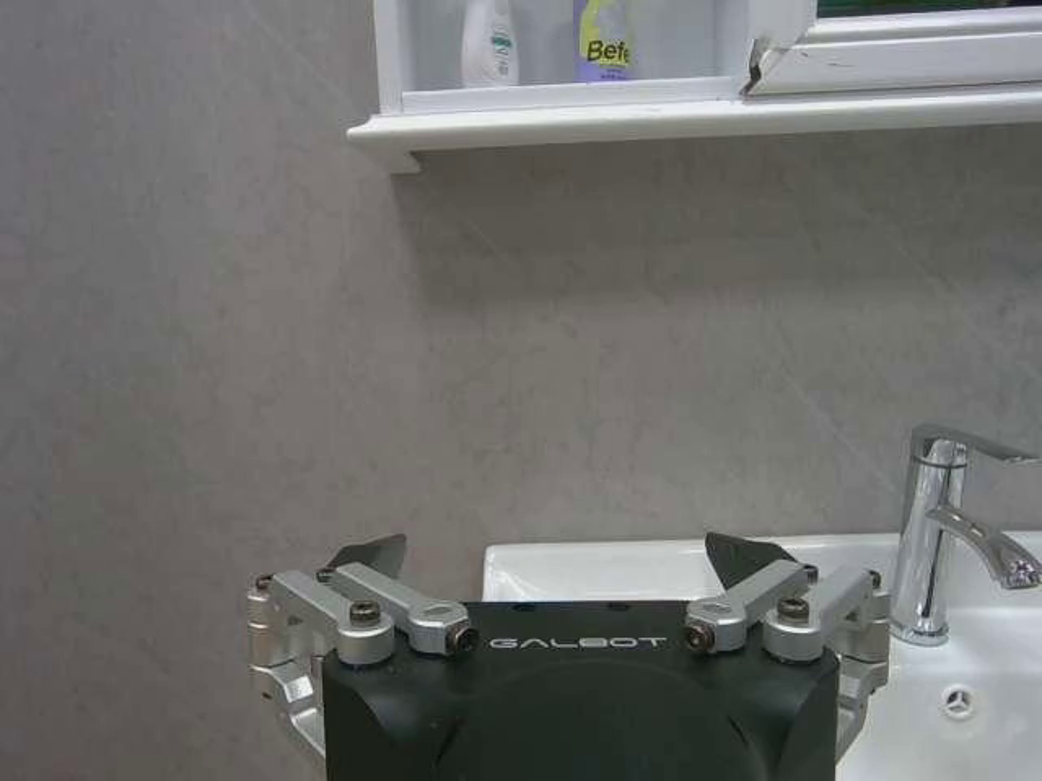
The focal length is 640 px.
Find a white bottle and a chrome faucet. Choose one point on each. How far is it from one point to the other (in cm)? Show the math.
White bottle: pixel (490, 44), depth ~ 49.3 cm
Chrome faucet: pixel (935, 519), depth ~ 53.1 cm
Difference in the image plane ~ 52.8 cm
Depth difference = 53.1 - 49.3 = 3.8 cm
Total distance = sqrt(difference in the image plane**2 + depth difference**2) = sqrt(52.8**2 + 3.8**2) = 52.9 cm
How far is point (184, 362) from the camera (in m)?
0.633
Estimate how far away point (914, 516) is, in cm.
53.7
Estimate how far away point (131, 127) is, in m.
0.598
